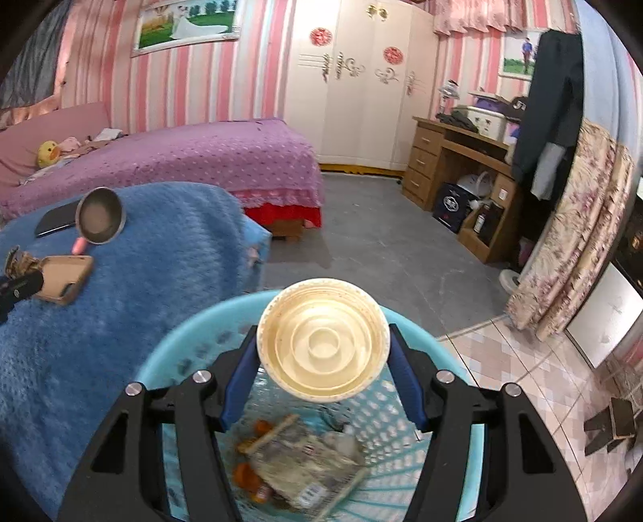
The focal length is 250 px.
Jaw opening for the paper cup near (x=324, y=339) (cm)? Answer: 5.7cm
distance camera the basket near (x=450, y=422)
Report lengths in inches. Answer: 2.0in
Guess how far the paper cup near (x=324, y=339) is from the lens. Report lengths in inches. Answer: 4.1in
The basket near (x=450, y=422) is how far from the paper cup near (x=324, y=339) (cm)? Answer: 6.5cm
